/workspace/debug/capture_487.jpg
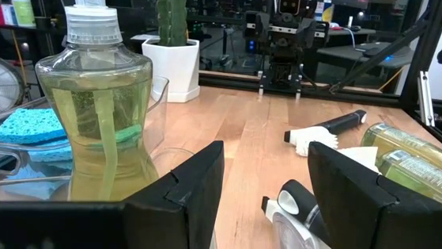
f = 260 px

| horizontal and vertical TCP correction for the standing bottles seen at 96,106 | Left by 9 centimetres / up by 1 centimetre. |
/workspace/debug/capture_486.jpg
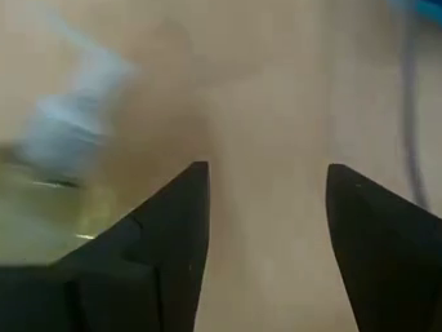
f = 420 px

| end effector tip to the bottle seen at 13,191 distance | 12 centimetres. |
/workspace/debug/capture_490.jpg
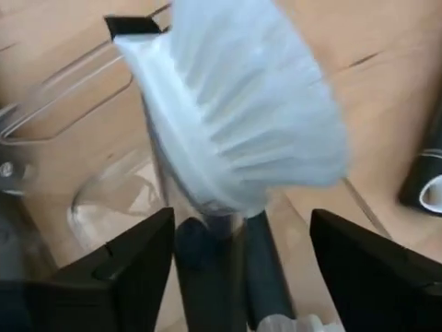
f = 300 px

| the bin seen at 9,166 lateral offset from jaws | Left by 16 centimetres. |
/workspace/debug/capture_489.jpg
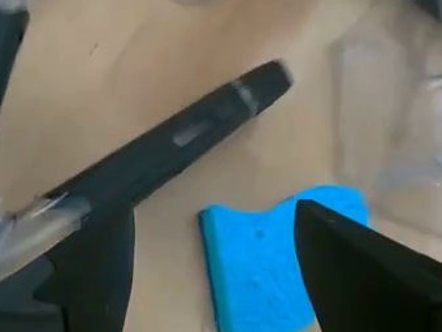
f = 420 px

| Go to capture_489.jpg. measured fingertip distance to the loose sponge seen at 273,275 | 13 centimetres. |
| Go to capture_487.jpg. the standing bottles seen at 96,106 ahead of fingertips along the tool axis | 4 centimetres. |
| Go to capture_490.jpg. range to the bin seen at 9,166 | 23 centimetres. |
